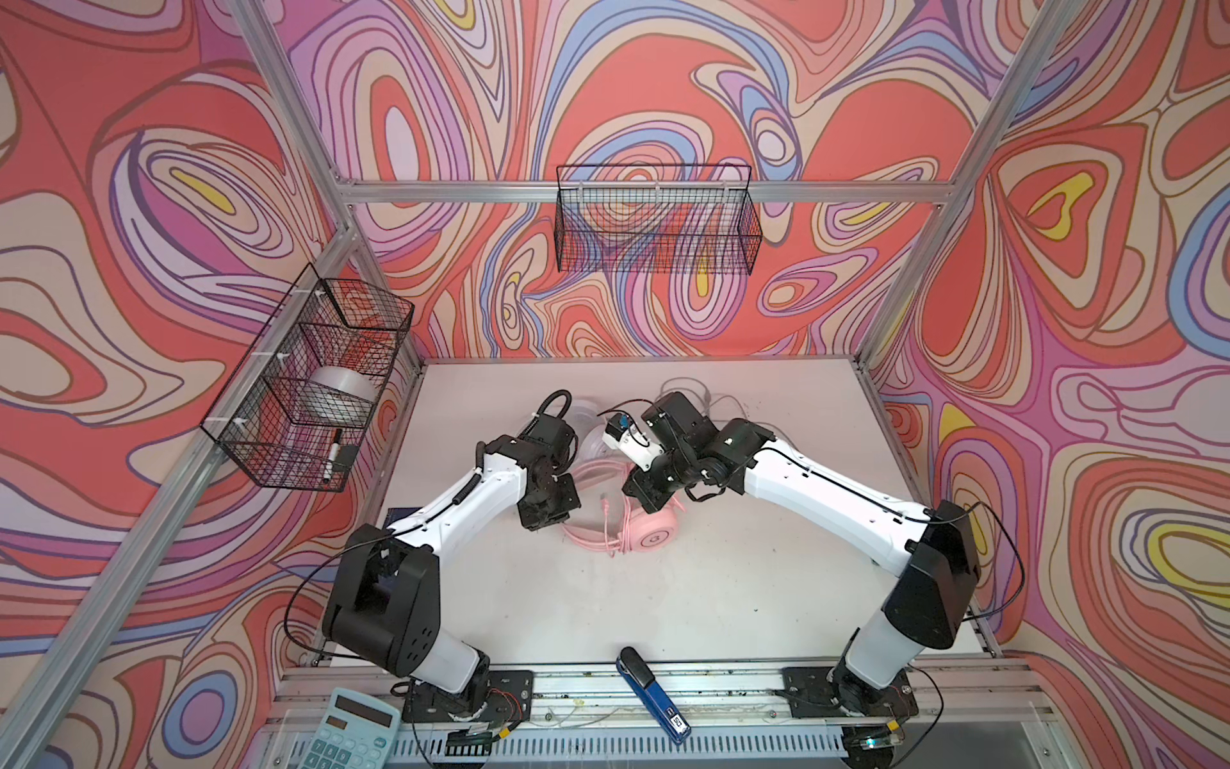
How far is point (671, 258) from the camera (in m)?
1.08
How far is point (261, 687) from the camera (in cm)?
72.0
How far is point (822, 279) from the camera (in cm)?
112.3
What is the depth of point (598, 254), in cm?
105.8
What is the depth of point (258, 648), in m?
0.72
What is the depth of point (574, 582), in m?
0.86
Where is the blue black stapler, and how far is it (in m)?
(631, 664), 0.729 m
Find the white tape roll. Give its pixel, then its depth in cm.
(342, 395), 70.6 cm
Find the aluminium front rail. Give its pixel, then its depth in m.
(565, 708), 0.736 m
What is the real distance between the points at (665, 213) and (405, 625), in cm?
88.5
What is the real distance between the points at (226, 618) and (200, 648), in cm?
5.0
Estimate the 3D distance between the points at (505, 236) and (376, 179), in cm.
26.0
